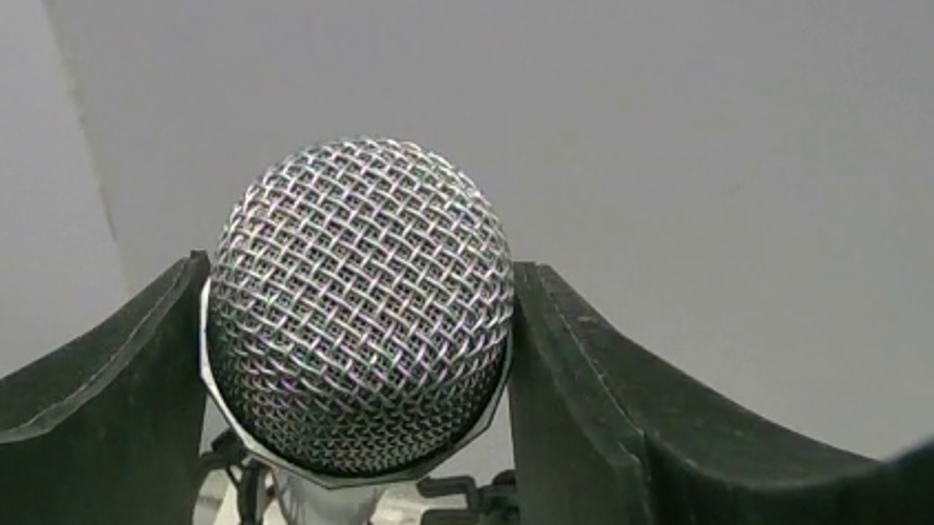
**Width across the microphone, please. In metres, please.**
0.051

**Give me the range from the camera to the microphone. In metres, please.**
0.129

